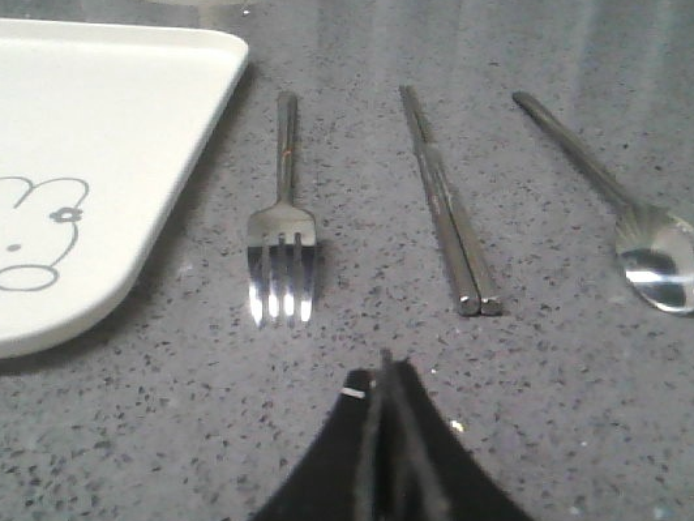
You point straight at the tray near column 75, row 163 after moving 13.1 cm to the left and 0.4 cm up.
In the pointing direction, the distance still to close between the jaws and the spoon near column 638, row 223 is 14.5 cm.
In the photo, the fork near column 283, row 223 is found to the left of the gripper.
